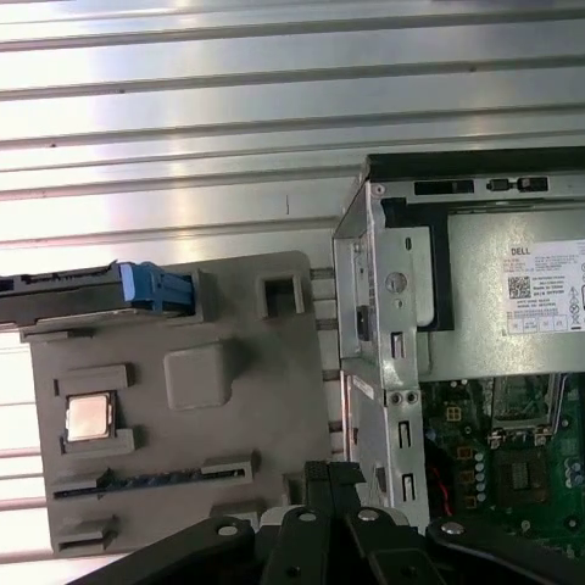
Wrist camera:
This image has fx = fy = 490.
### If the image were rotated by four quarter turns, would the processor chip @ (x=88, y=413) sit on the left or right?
left

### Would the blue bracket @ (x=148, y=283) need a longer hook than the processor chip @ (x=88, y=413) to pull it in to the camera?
no

